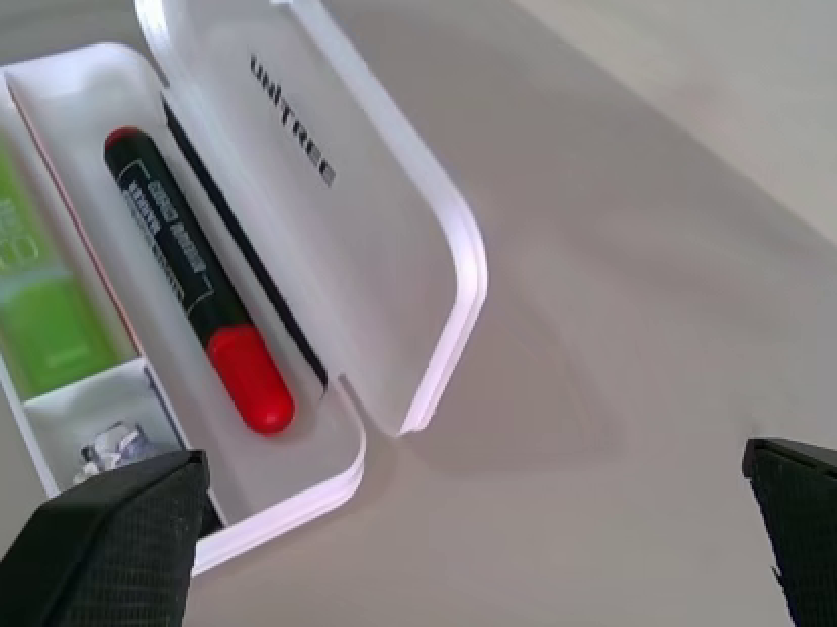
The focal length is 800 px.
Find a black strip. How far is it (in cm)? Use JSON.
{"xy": [174, 126], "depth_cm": 28.8}
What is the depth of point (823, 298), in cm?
31.7
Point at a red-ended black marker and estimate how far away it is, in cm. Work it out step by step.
Position in the image: (229, 334)
Opposite edges: (174, 293), (220, 268)
Span in the image = √((220 − 174)² + (293 − 268)²) = 52 px
Physical span ≈ 1.7 cm
Distance = focal length × physical span / span in the image = 800 × 1.7 / 52 = 26.2 cm
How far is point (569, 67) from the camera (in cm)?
36.5
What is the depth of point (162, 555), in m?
0.088
